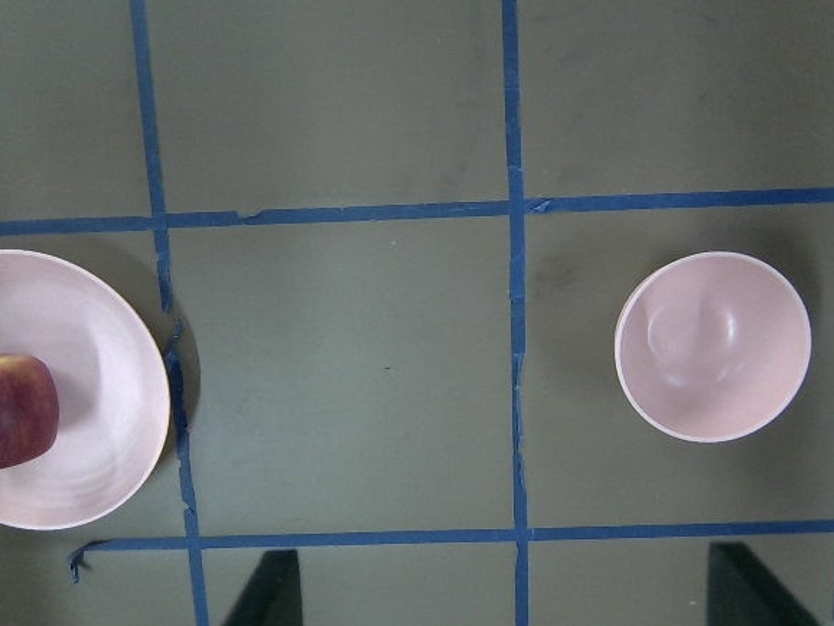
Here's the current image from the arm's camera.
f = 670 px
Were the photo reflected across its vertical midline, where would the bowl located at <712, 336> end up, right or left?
Left
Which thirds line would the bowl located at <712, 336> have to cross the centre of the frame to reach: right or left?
Left
